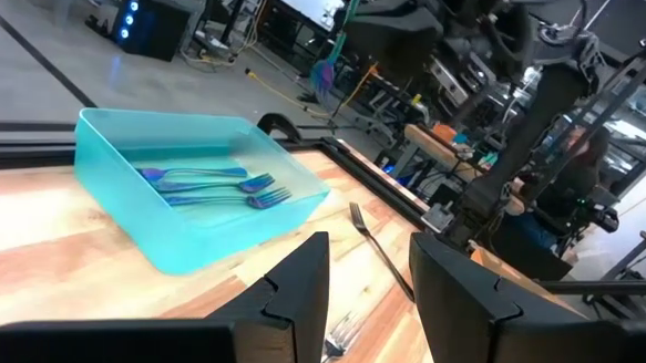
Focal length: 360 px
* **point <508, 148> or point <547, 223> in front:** point <508, 148>
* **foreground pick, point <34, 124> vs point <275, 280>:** point <275, 280>
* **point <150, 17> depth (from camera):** 9.0 feet
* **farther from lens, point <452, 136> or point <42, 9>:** point <42, 9>
